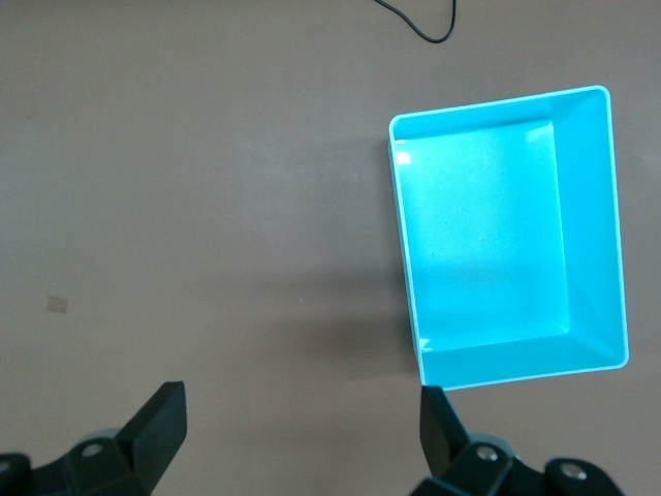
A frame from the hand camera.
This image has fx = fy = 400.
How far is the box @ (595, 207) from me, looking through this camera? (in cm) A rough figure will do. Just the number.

47

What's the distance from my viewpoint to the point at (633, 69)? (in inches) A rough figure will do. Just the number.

21

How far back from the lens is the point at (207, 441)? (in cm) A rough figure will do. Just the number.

59

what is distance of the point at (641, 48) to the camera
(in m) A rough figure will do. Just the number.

0.52

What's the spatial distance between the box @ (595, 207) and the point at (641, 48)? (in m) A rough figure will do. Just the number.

0.24

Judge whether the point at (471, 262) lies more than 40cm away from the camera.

Yes

